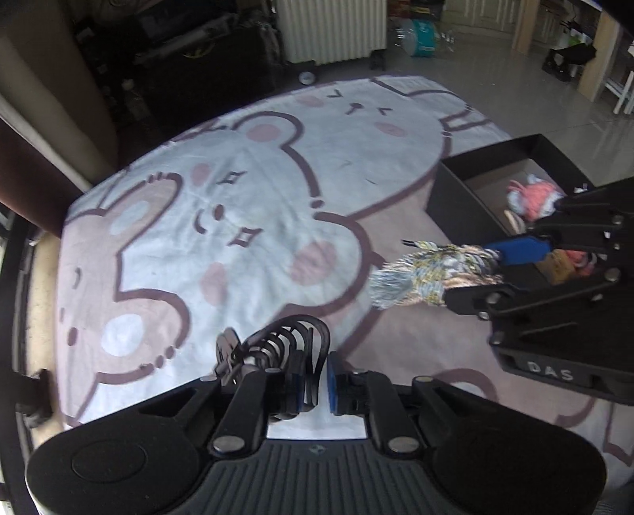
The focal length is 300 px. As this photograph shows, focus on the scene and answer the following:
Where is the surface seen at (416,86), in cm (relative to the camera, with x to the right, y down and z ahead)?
(17.8, -36.2, 41.3)

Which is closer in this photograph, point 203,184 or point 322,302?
point 322,302

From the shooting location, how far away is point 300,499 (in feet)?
0.147

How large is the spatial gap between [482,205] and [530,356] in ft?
0.504

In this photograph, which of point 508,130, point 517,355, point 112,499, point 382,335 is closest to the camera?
point 112,499

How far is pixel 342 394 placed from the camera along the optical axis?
0.344ft

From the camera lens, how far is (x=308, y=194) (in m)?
0.308

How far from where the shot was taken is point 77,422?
0.224 metres

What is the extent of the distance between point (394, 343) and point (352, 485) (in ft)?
0.626

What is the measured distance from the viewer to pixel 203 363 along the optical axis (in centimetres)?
23.7

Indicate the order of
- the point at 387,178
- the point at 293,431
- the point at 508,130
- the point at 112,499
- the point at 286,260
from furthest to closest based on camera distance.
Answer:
the point at 508,130 > the point at 387,178 > the point at 286,260 > the point at 293,431 > the point at 112,499

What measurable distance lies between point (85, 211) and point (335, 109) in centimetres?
42.0

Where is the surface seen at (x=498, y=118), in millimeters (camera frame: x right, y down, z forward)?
(540, -508, 644)

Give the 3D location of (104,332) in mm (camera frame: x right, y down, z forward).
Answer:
(-233, 47, 263)

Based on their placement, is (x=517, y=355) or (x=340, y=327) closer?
(x=517, y=355)

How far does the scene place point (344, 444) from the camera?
6.2cm

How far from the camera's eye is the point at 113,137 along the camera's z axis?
22.77 inches

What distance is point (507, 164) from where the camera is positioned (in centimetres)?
27.9

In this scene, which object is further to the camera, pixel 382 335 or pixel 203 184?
pixel 203 184

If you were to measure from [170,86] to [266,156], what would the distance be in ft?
1.613

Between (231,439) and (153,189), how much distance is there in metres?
0.389

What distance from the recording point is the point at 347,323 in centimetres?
24.2

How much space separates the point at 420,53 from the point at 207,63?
0.804m
